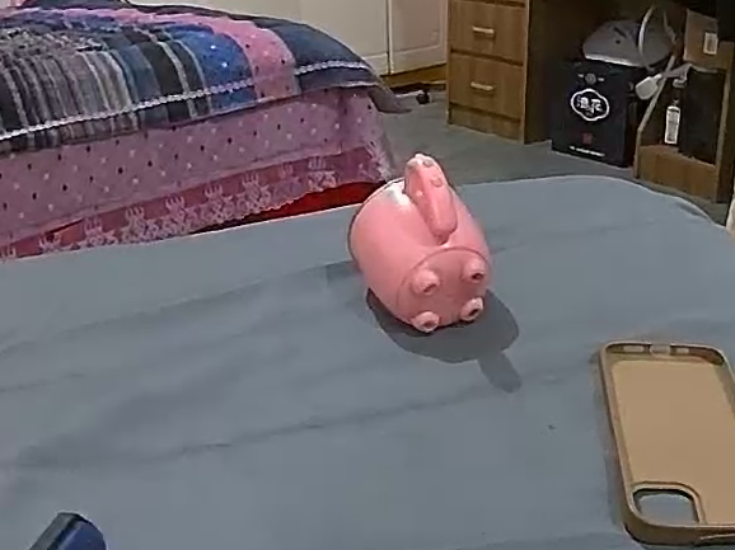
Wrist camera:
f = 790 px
1. Taking the brown phone case seen at (680, 418) as the fixed target, in which direction, right or left, must the pink pig toy travel within the frame?
right
2. Is the pink pig toy less wide than 2 inches?
No
3. Answer down or up: on screen, which way is the pink pig toy from the brown phone case seen at (680, 418)?
up
